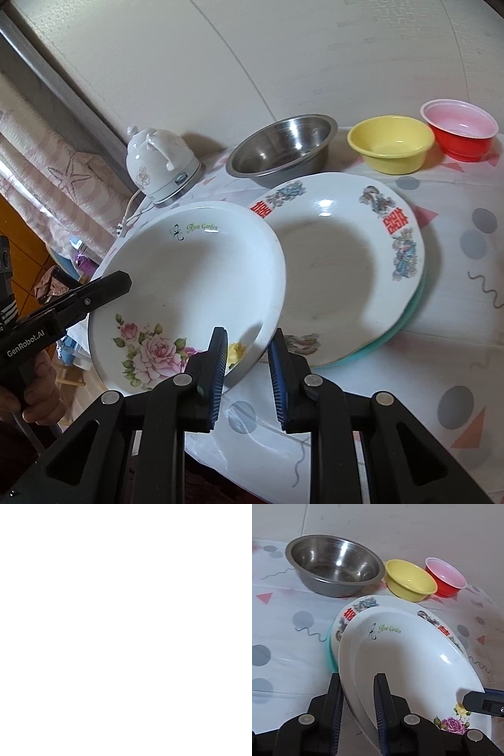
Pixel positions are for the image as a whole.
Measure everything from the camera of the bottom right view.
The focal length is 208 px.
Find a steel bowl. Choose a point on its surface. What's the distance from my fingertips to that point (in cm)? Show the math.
Where the fingertips would meet: pixel (357, 677), depth ≈ 13.1 cm
Steel bowl: pixel (334, 565), depth ≈ 39.7 cm
Forward = object depth − fingertip depth = 39.7 − 13.1 = 26.6 cm
Right of the fingertips ≈ -4.6 cm
Down from the fingertips ≈ -15.1 cm
Straight-line distance = √(forward² + right² + down²) = √(26.6² + (-4.6)² + (-15.1)²) = 30.9 cm
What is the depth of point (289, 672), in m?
0.227
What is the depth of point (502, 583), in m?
0.690
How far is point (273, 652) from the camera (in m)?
0.238
